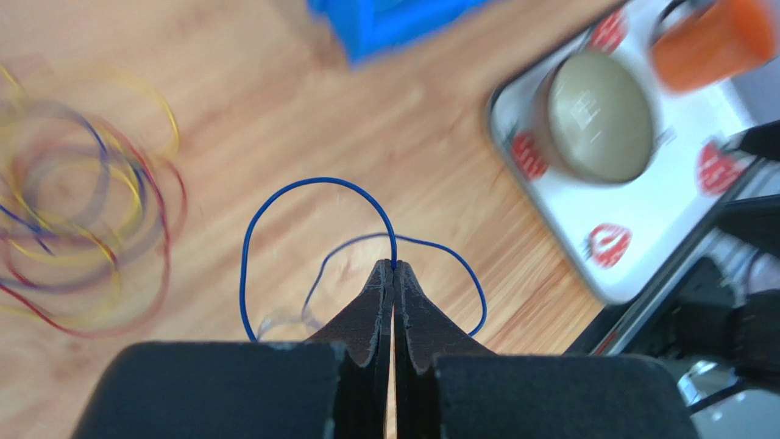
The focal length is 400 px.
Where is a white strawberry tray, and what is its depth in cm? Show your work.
Pixel: (621, 224)
Edges: (565, 44), (691, 230)
Span in the image = sqrt((691 - 565)^2 + (230 - 44)^2) = 225 px
Physical span ≈ 26.8 cm
Depth = focal length * physical span / span in the image = 400 * 26.8 / 225 = 47.6 cm
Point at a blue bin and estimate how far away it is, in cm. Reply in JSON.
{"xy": [378, 25], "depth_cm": 30.0}
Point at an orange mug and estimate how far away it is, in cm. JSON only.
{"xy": [719, 43], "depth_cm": 41.1}
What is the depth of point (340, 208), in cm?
33.8
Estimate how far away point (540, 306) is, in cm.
39.5
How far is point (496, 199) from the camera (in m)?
0.390
